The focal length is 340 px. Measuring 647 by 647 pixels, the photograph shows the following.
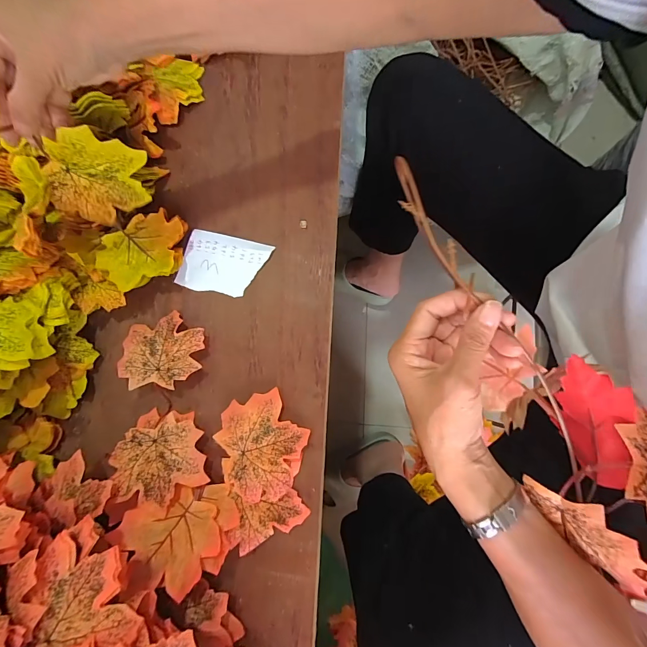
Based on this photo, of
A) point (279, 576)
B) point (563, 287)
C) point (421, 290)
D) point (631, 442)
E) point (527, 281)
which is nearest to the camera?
point (631, 442)

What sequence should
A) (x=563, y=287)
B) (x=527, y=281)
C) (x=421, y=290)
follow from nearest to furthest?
(x=563, y=287) < (x=527, y=281) < (x=421, y=290)

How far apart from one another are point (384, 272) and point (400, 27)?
0.45 metres

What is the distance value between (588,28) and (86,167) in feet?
1.23

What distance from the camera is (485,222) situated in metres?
0.45

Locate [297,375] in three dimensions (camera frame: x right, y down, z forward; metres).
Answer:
(-0.026, 0.051, 0.339)

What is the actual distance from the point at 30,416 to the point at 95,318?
0.390ft

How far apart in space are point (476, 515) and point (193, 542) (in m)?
0.23

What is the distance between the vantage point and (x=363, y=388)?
2.614ft

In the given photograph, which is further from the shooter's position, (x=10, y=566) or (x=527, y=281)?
(x=527, y=281)

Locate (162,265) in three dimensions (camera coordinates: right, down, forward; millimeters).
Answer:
(-168, -61, 360)

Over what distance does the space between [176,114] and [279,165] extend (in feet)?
0.50

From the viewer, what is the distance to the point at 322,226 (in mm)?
372

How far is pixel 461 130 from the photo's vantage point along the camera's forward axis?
0.38m

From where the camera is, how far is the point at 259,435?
0.32m

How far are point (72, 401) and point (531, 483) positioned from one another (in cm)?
43.2

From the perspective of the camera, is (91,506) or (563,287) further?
(563,287)

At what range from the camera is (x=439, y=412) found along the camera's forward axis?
0.735ft

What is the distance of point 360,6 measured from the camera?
249 mm

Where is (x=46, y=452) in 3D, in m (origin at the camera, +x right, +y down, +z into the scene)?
(-0.285, 0.132, 0.353)

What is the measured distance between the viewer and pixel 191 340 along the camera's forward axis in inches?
13.63

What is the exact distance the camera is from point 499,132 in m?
0.38

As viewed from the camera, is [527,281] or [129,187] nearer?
[129,187]
